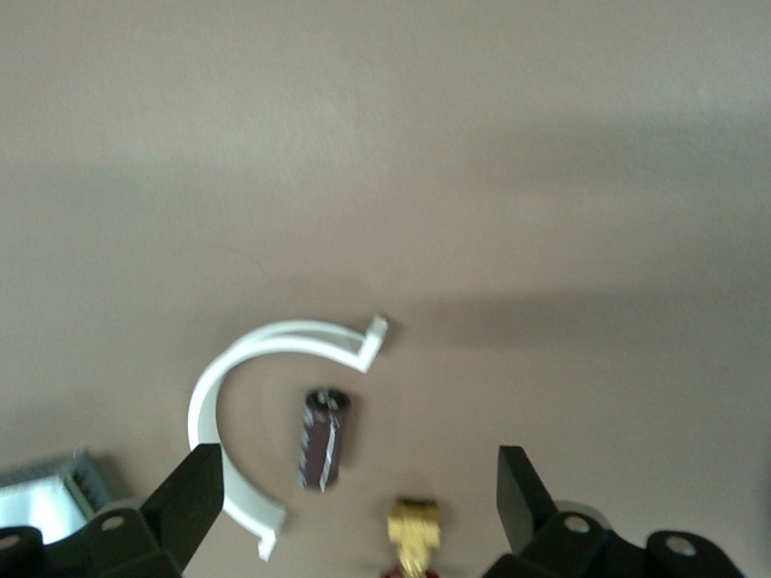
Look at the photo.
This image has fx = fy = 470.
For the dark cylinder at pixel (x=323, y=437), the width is 2.6 centimetres.
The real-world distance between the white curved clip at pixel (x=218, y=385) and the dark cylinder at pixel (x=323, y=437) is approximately 8.4 centimetres.
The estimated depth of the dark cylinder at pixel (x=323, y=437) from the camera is 29.2 centimetres.
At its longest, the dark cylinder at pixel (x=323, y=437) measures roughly 6.7 centimetres.
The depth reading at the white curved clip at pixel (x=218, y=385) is 31.7 centimetres.
